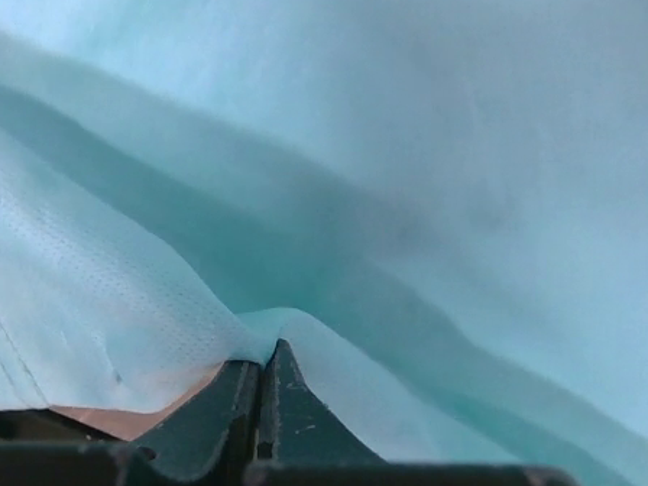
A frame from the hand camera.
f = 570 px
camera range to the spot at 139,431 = 0.246 metres.
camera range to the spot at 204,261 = 0.190 metres.
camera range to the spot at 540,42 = 0.162 metres.
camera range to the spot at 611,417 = 0.236 metres.
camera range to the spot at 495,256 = 0.195 metres.
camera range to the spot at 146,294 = 0.147 metres.
